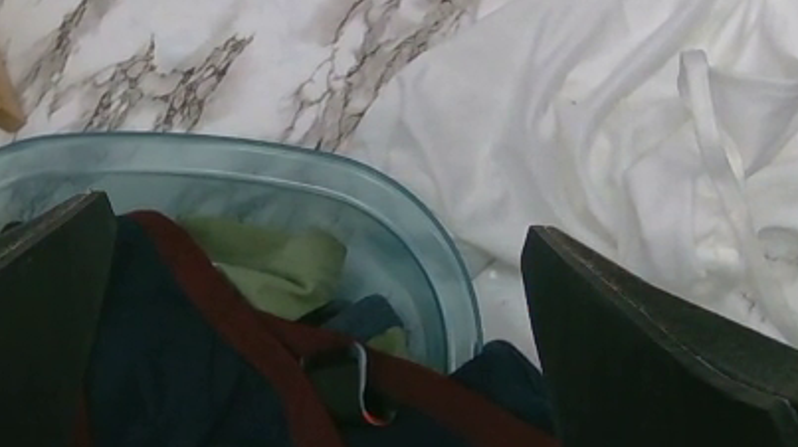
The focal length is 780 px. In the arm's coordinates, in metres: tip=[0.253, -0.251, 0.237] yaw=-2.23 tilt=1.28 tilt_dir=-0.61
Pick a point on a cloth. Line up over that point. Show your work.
Cloth: at (717, 89)
Spot straight below the gripper: (391, 353)
Gap right in the image ≈ 0.137 m
Gap up in the image ≈ 0.105 m
Image right, in the arm's axes = (cos(yaw), sin(yaw)) = (cos(-2.23), sin(-2.23)) = (-0.612, -0.790)
Image up, in the arm's axes = (-sin(yaw), cos(yaw)) = (0.790, -0.612)
Move = gap right × image right + gap up × image up = 0.137 × (-0.612, -0.790) + 0.105 × (0.790, -0.612) = (-0.001, -0.172) m
Target = tip + move = (0.253, -0.251) + (-0.001, -0.172) = (0.252, -0.423) m
Distance to move = √((-0.001)² + (-0.172)²) = 0.172 m
Already lined up (within 0.02 m)? 0.172 ≥ 0.02, so no
